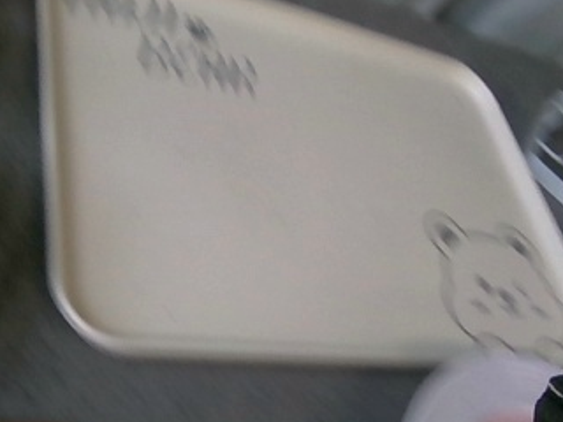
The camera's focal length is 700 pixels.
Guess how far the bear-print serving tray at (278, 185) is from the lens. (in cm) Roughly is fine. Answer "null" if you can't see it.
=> 42 cm
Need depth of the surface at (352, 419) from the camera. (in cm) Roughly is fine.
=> 35 cm
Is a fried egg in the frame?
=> No
